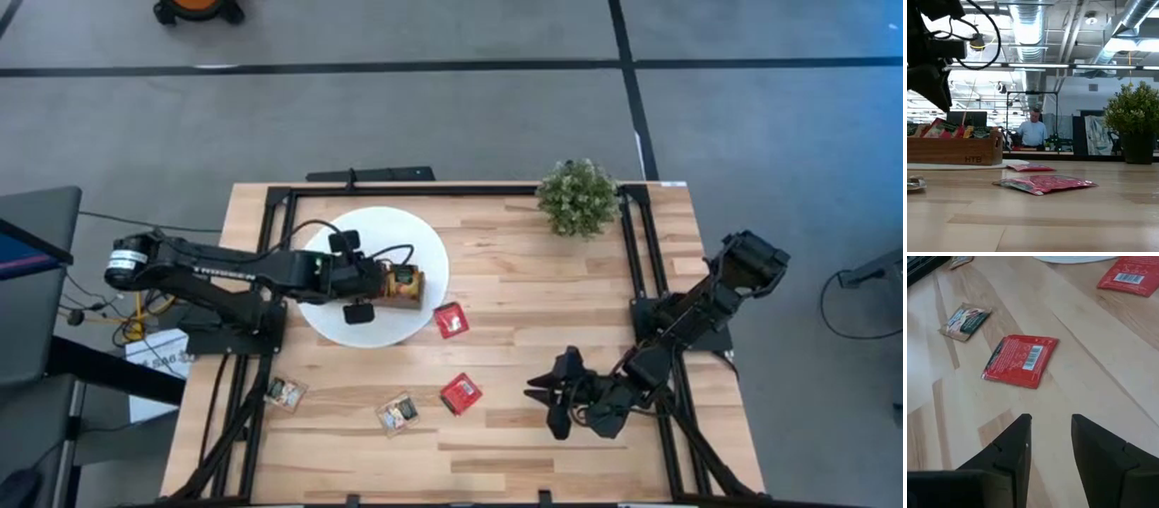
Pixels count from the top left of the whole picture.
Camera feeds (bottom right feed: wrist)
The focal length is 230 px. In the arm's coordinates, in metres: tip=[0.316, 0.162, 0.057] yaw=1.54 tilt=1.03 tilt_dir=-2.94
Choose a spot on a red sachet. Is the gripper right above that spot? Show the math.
Red sachet: at (1019, 361)
Going straight down, the gripper lands at: (1081, 464)
Gap right in the image ≈ -0.050 m
Gap up in the image ≈ 0.112 m
Image right, in the arm's axes = (cos(yaw), sin(yaw)) = (cos(1.54), sin(1.54)) = (0.031, 1.000)
Image up, in the arm's axes = (-sin(yaw), cos(yaw)) = (-1.000, 0.031)
Move = gap right × image right + gap up × image up = -0.050 × (0.031, 1.000) + 0.112 × (-1.000, 0.031) = (-0.114, -0.047) m
Target = tip + move = (0.316, 0.162) + (-0.114, -0.047) = (0.202, 0.115) m
Distance to move = √((-0.114)² + (-0.047)²) = 0.123 m
Lined up (within 0.02 m)? 0.123 ≥ 0.02, so no
